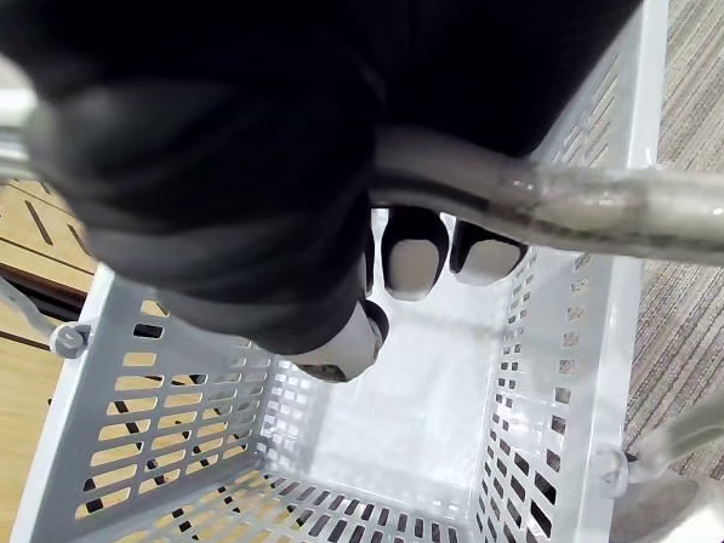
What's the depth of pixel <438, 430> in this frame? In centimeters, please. Depth: 33.0 cm.
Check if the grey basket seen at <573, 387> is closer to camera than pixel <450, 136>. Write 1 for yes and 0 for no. 0
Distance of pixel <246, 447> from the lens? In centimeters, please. The camera is 33.1 cm from pixel <246, 447>.
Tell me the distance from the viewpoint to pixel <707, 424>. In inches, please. Roughly 4.8 in from the viewpoint.
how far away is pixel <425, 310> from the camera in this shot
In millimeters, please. Around 354 mm.
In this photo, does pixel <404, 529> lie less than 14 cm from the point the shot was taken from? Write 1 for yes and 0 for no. 0
